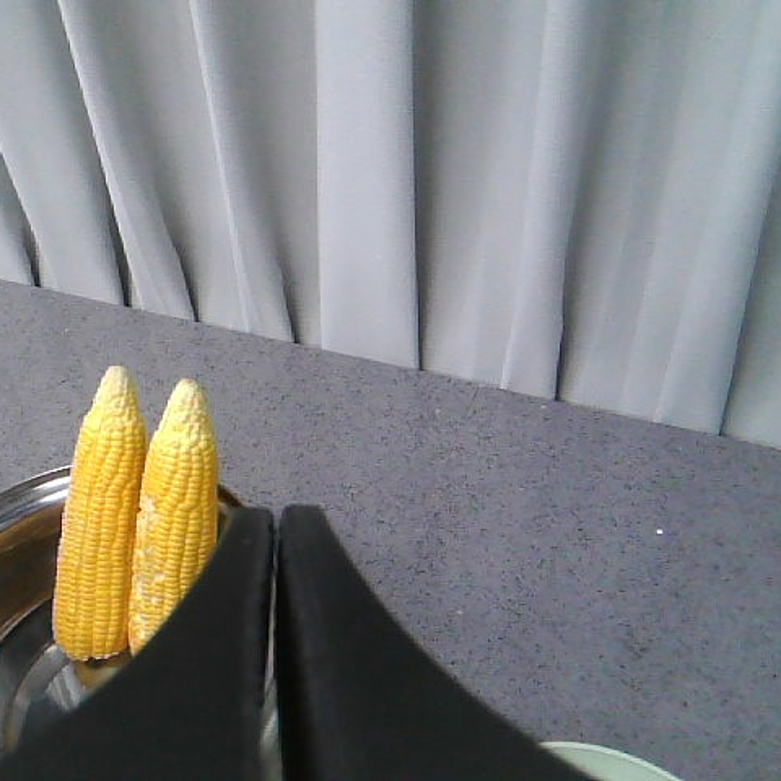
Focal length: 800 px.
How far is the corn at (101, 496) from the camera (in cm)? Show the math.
Physical size: about 17.8 cm
Endpoints: (87, 657), (114, 367)
Size in the image = sqrt((114 - 87)^2 + (657 - 367)^2) = 291 px
Distance from the camera = focal length * physical size / size in the image = 800 * 17.8 / 291 = 48.9 cm
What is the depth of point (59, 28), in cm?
72.8
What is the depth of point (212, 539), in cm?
47.0
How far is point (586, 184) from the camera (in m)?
0.58
